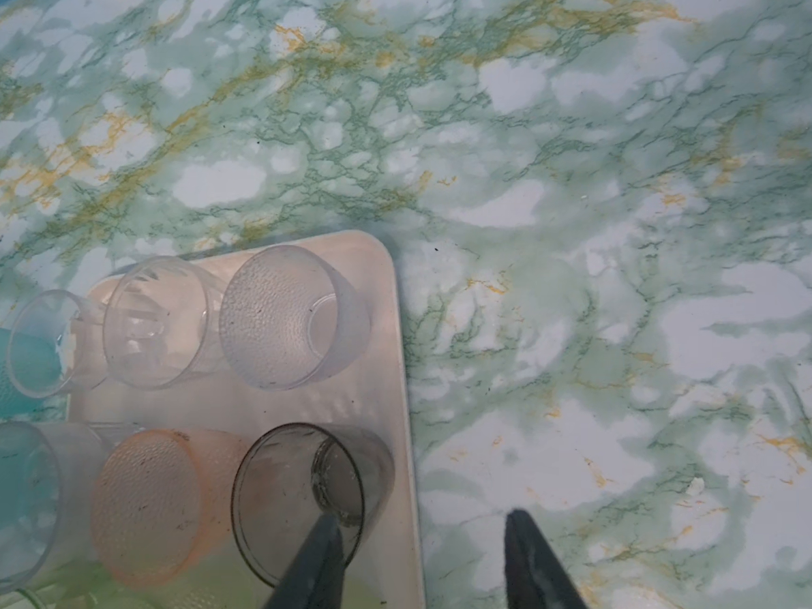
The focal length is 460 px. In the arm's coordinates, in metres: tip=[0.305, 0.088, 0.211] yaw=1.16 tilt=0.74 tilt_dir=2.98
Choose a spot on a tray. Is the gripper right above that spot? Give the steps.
Tray: at (364, 395)
Spot straight below the gripper: (489, 441)
Error right in the image ≈ -0.081 m
Error up in the image ≈ 0.027 m
Image right, in the arm's axes = (cos(yaw), sin(yaw)) = (cos(1.16), sin(1.16)) = (0.399, 0.917)
Image up, in the arm's axes = (-sin(yaw), cos(yaw)) = (-0.917, 0.399)
Move = error right × image right + error up × image up = -0.081 × (0.399, 0.917) + 0.027 × (-0.917, 0.399) = (-0.057, -0.064) m
Goal = tip + move = (0.305, 0.088) + (-0.057, -0.064) = (0.248, 0.024) m
Distance to move = √((-0.057)² + (-0.064)²) = 0.086 m
Lined up (within 0.02 m)? 0.086 ≥ 0.02, so no
